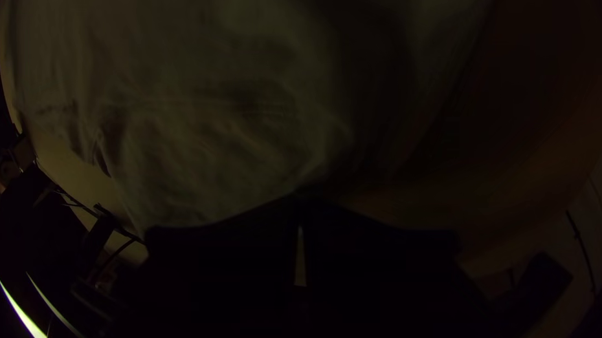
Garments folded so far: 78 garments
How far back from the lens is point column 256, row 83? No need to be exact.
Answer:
3 in
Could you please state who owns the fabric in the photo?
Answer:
The photo does not show who owns the fabric.
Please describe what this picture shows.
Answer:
The picture is a very dark, wide-angle view of a rumpled piece of pale fabric on a brownish surface, with the black silhouette of a gripper at the bottom and dim, cluttered objects at the left edge.
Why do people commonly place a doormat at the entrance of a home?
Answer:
A doormat allows people to wipe dirt and moisture from their shoes before they enter.
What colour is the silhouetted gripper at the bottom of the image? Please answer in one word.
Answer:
Black
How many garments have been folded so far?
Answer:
A total of 78 garments have been folded so far.
